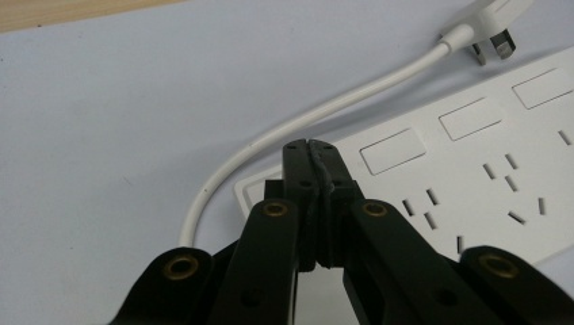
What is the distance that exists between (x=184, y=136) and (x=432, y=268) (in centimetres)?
14.5

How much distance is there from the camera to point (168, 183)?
0.159 metres

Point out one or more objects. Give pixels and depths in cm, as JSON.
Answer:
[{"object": "plug", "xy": [492, 33], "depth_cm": 15.6}]

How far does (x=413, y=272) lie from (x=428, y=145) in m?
0.101

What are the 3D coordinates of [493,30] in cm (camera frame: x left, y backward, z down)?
(-10.9, -15.5, -7.0)

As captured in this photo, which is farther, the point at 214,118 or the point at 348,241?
the point at 214,118

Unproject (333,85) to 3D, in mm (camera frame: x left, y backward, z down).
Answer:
(-28, -177, -46)

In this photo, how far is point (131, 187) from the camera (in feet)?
0.520

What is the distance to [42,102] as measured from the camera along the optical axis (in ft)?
0.564

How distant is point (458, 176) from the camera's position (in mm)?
136

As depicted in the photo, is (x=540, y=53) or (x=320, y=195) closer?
(x=320, y=195)

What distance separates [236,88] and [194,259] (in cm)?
13.2

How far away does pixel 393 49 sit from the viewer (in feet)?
0.607

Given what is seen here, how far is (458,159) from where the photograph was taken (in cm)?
13.9

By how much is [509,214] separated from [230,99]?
0.503ft

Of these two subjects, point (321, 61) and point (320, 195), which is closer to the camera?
point (320, 195)

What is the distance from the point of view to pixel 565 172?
0.451 feet

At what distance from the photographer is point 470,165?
0.138 metres
